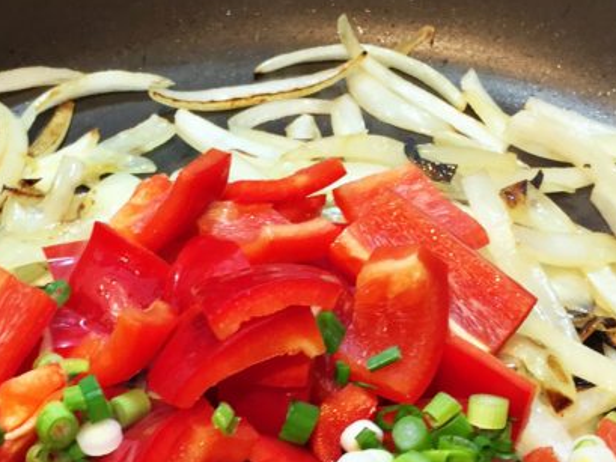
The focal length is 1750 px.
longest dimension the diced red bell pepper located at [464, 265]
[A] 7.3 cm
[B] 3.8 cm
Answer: [B]
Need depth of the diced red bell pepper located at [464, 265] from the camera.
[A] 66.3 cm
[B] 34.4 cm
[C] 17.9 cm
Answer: [B]
